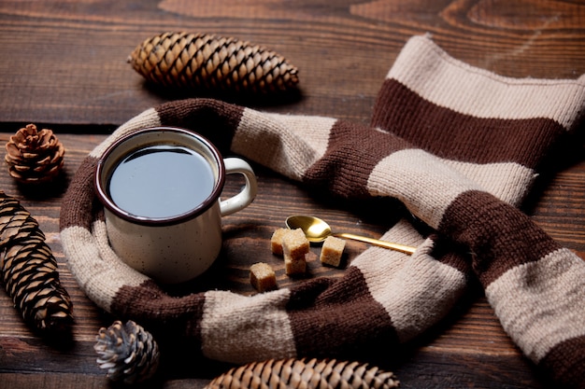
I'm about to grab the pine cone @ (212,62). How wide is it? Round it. ~4 centimeters
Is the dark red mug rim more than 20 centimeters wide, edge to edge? No
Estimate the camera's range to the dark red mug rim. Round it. ~67 centimeters
